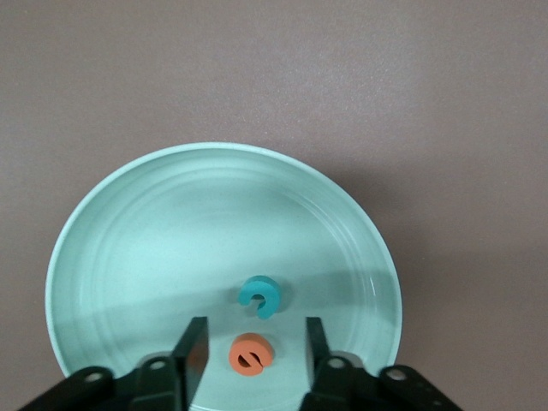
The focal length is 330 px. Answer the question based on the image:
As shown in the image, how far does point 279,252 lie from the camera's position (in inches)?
7.69

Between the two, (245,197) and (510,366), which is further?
(510,366)

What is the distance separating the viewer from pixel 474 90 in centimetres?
18.1

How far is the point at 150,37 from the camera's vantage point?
181 millimetres

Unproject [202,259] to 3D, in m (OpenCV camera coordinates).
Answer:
(-0.044, 0.030, 0.198)

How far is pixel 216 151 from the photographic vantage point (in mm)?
167

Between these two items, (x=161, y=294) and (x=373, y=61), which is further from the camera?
(x=161, y=294)

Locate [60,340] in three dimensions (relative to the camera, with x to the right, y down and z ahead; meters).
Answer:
(-0.124, 0.075, 0.188)

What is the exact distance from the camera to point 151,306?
204 mm

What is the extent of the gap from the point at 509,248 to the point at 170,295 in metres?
0.206

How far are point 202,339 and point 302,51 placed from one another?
15.6 cm

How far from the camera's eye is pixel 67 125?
0.191 m

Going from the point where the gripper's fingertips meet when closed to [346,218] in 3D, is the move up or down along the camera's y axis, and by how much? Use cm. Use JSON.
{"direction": "up", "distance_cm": 5.7}

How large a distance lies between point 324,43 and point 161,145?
0.107 m

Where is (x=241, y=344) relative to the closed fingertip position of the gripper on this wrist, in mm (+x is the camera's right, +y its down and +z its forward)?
(-11, 20, 38)

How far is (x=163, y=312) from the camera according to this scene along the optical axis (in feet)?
0.670

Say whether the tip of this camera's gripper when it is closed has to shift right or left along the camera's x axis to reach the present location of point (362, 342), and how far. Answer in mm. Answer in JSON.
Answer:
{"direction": "right", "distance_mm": 61}

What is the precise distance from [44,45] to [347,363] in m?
0.222

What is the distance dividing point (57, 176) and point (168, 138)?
0.236 feet

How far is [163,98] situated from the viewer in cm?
18.7

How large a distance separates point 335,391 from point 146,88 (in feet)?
0.578

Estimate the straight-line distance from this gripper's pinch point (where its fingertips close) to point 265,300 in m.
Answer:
0.032

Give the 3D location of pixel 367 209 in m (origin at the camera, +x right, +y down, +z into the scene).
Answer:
(0.053, 0.000, 0.195)

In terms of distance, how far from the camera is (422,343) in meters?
0.209
